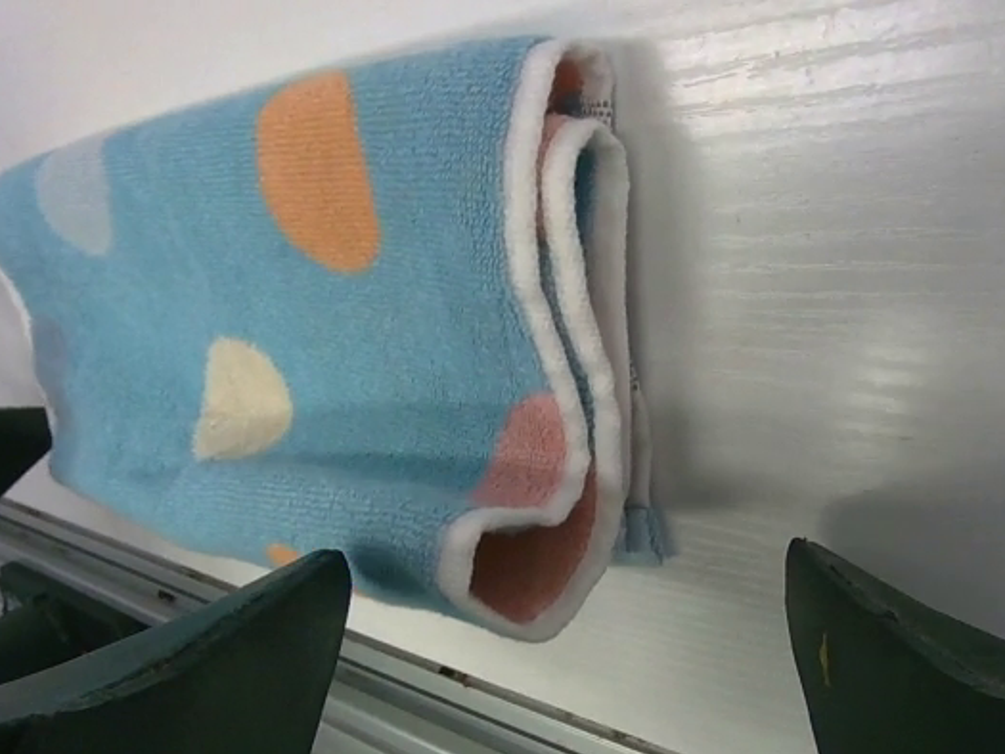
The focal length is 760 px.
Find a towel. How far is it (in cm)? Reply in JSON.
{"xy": [322, 301], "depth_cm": 18.8}
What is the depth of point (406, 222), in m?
0.158
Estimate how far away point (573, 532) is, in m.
0.153
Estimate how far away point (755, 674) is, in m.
0.176
